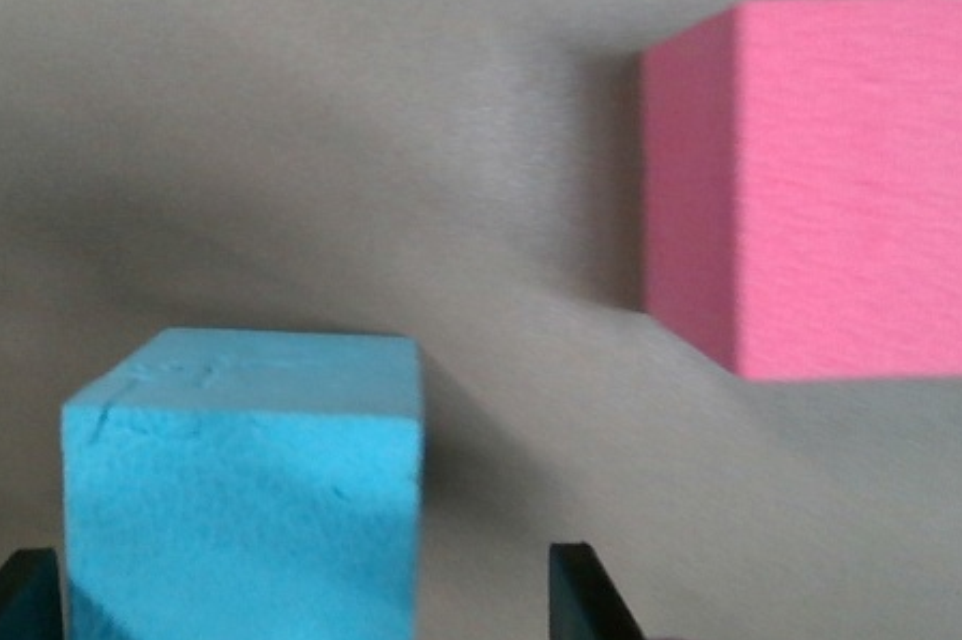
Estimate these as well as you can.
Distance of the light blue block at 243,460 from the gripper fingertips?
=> 0.047 m
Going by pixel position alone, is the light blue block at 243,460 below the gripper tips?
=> no
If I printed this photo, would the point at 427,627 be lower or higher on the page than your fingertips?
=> lower
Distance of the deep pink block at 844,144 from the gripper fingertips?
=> 0.120 m
